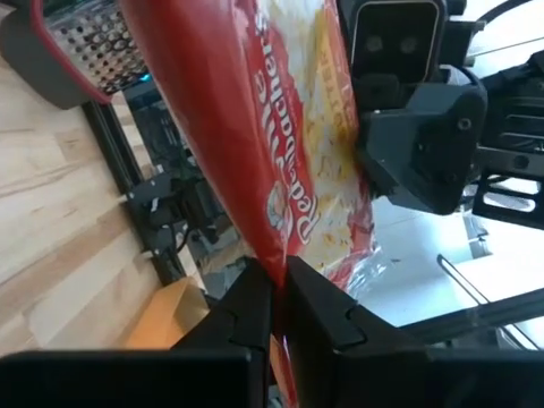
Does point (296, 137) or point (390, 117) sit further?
point (390, 117)

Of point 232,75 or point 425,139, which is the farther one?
point 425,139

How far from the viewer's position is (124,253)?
22.76 inches

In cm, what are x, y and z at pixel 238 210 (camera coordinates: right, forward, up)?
(-0.8, 8.9, -0.2)

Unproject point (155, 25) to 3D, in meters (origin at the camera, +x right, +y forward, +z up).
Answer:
(-0.023, 0.070, 0.035)

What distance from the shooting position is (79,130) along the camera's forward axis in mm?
570

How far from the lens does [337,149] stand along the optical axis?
0.467 ft

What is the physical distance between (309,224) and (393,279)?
190.29 inches

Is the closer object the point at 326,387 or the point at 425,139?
the point at 326,387

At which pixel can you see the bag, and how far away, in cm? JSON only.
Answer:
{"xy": [254, 126], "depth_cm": 8.6}

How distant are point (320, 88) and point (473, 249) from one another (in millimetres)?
4928

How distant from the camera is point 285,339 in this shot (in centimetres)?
9.3

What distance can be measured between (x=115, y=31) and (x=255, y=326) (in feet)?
1.64

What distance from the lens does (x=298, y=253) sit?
12.5 cm

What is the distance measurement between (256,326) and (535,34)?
13.212ft

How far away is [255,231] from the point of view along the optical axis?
0.09 meters

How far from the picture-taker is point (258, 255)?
0.09 m

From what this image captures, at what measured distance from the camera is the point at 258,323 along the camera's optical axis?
66 millimetres
